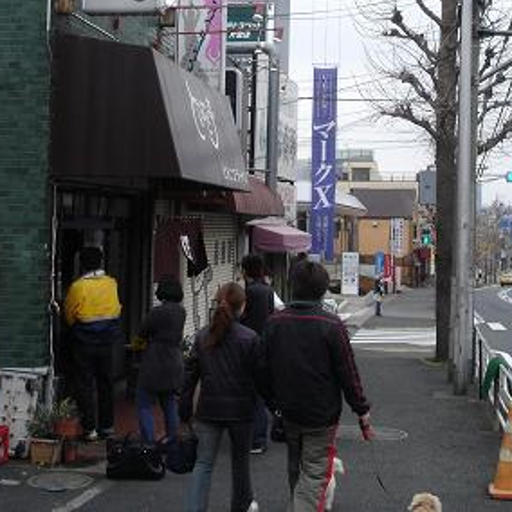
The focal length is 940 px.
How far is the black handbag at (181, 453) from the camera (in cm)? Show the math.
Opposite edges: (181, 432), (181, 474)
Actual size ≈ 31.0 cm
Size in pixels = 474 - 432 = 42 px
Distance from the camera = focal length · actual size / size in pixels = 940 · 31.0 / 42 = 693.8 cm
